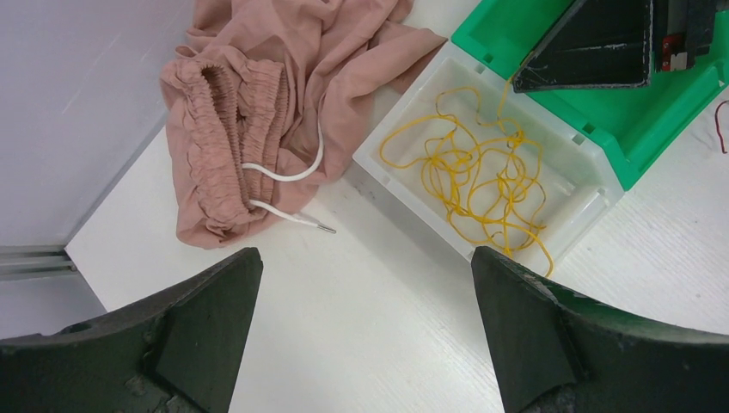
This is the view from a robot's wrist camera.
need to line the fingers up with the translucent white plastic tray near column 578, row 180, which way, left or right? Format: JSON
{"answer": "right"}
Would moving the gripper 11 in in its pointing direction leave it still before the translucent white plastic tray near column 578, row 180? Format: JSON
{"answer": false}
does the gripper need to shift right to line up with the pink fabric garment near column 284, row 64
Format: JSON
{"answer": false}
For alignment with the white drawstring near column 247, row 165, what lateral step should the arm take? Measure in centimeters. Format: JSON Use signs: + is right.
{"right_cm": -11.5}
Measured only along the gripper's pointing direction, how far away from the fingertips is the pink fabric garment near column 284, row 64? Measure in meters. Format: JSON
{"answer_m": 0.250}
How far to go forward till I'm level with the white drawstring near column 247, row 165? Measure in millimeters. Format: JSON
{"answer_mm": 176}
